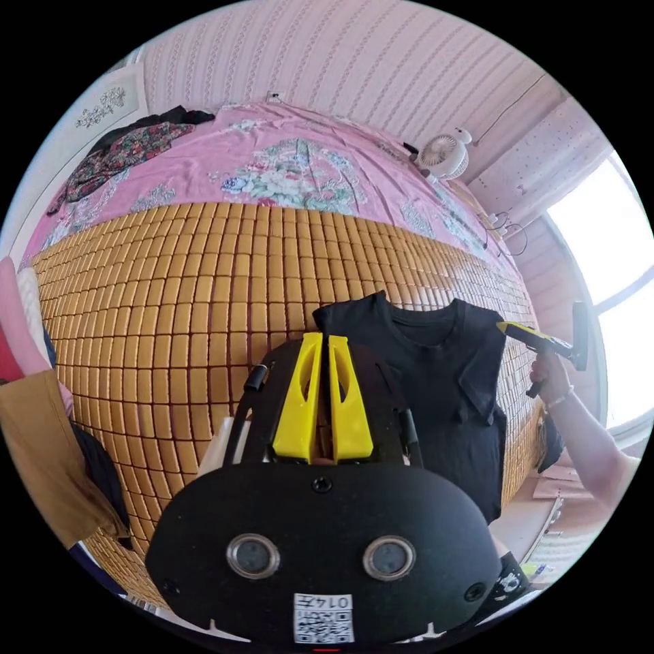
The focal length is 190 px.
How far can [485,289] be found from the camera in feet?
1.498

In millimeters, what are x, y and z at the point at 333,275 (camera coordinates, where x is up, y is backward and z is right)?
(86, -276, 5)

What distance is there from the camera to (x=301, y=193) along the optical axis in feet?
1.049

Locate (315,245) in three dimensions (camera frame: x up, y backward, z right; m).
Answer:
(0.139, -0.285, -0.024)

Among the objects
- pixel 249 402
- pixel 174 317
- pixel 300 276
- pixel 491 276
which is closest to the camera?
pixel 249 402

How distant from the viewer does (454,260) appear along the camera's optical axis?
427mm

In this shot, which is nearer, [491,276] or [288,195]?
[288,195]

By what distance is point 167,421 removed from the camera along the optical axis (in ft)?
0.482

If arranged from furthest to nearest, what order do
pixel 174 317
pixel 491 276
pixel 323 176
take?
pixel 491 276
pixel 323 176
pixel 174 317

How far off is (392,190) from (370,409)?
0.593 metres

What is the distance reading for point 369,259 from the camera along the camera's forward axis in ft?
1.020

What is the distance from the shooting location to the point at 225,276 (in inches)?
8.71

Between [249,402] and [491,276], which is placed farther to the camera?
[491,276]

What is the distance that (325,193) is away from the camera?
1.117ft

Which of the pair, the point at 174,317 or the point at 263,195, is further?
the point at 263,195

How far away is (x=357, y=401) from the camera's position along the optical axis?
0.254 ft

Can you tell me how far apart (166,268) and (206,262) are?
59 millimetres

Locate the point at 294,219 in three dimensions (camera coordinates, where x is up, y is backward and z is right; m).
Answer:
(0.195, -0.291, -0.061)

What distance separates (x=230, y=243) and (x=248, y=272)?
59 millimetres

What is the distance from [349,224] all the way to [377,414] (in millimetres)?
348

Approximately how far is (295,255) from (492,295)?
605mm

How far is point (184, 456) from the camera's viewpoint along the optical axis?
5.58 inches

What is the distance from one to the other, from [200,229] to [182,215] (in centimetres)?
5.6
